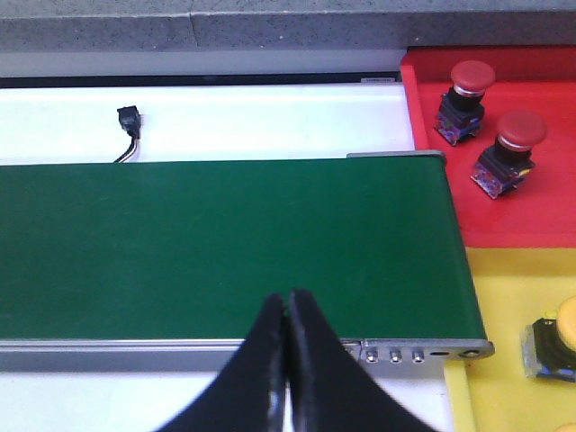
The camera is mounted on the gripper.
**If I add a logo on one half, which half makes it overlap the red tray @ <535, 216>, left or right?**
right

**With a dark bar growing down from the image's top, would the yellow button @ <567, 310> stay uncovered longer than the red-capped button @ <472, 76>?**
yes

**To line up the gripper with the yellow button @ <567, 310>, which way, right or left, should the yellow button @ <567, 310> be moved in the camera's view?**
left

